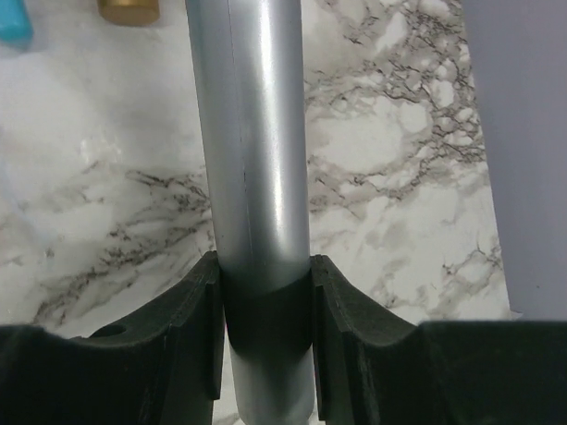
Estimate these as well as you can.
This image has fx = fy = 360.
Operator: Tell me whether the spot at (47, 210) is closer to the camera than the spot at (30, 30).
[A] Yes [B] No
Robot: [B] No
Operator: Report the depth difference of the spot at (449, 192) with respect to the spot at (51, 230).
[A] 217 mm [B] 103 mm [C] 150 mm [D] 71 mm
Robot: [C] 150 mm
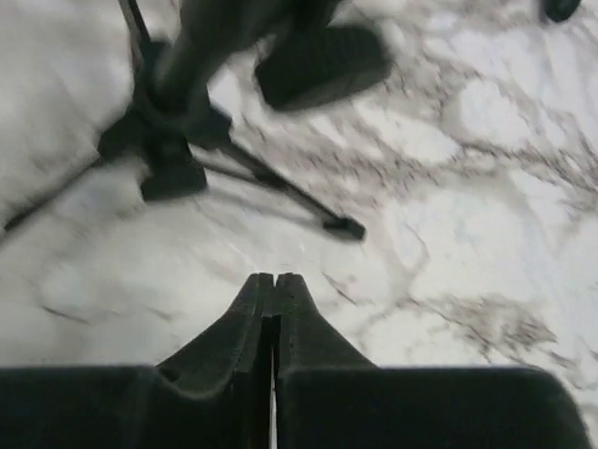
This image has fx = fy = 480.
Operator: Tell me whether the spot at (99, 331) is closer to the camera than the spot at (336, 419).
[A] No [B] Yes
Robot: [A] No
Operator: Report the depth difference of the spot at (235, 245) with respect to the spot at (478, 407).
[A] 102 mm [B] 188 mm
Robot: [B] 188 mm
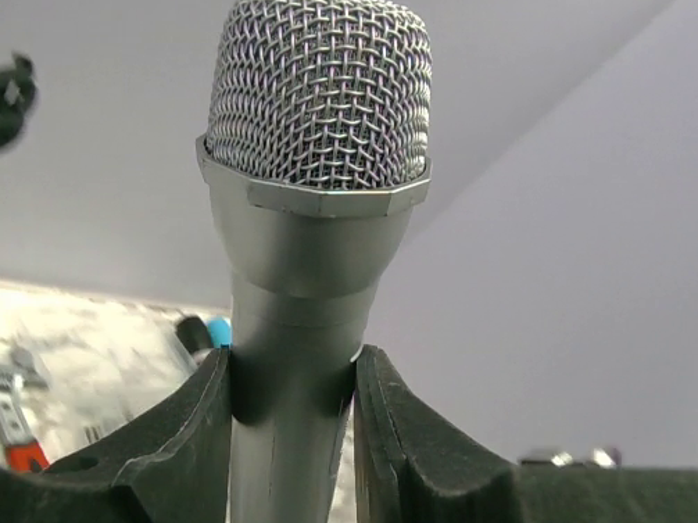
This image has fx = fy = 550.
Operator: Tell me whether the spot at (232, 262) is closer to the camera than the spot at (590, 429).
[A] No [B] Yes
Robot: [B] Yes
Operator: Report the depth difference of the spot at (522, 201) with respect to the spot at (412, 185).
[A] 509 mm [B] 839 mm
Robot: [B] 839 mm
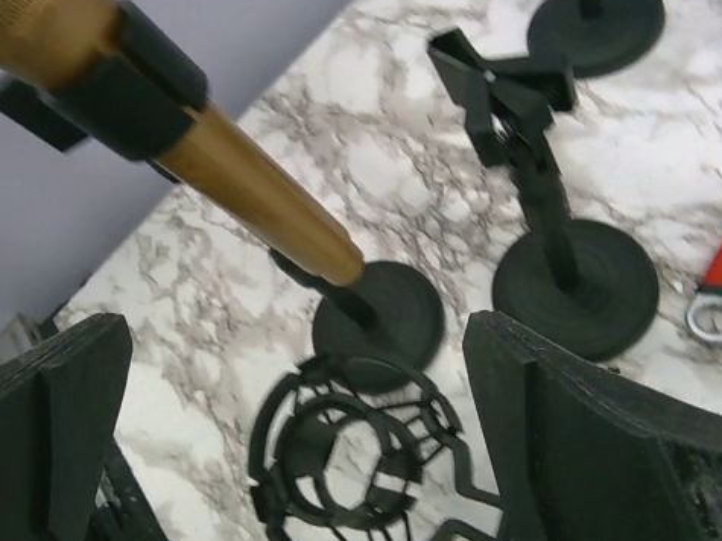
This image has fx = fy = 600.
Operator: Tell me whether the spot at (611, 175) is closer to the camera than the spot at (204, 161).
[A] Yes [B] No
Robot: [B] No
